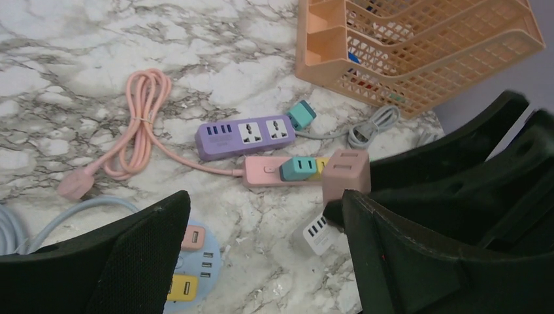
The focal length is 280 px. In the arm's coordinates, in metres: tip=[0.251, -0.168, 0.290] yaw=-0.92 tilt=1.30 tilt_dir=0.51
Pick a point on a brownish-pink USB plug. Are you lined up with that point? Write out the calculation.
Brownish-pink USB plug: pixel (195, 233)
Where the gripper would land if lowered straight down: (192, 239)
Error right in the picture ≈ 0.002 m
Error up in the picture ≈ 0.006 m
Picture right, in the arm's axes = (cos(yaw), sin(yaw)) = (cos(-0.92), sin(-0.92)) = (0.606, -0.796)
Picture up, in the arm's axes = (-sin(yaw), cos(yaw)) = (0.796, 0.606)
Move = error right · picture right + error up · picture up = 0.002 · (0.606, -0.796) + 0.006 · (0.796, 0.606) = (0.006, 0.002) m
New position = tip + move = (0.251, -0.168) + (0.006, 0.002) = (0.257, -0.166) m
Distance to move = √(0.006² + 0.002²) = 0.006 m
Lined up (within 0.02 m)? 0.006 < 0.02, so yes
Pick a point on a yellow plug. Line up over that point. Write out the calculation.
Yellow plug: pixel (183, 288)
Where the gripper would land if lowered straight down: (192, 239)
Error right in the picture ≈ -0.003 m
Error up in the picture ≈ -0.050 m
Picture right, in the arm's axes = (cos(yaw), sin(yaw)) = (cos(-0.92), sin(-0.92)) = (0.606, -0.796)
Picture up, in the arm's axes = (-sin(yaw), cos(yaw)) = (0.796, 0.606)
Move = error right · picture right + error up · picture up = -0.003 · (0.606, -0.796) + (-0.050) · (0.796, 0.606) = (-0.042, -0.028) m
New position = tip + move = (0.251, -0.168) + (-0.042, -0.028) = (0.209, -0.196) m
Distance to move = √((-0.042)² + (-0.028)²) = 0.050 m
Already lined up (within 0.02 m)? 0.050 ≥ 0.02, so no
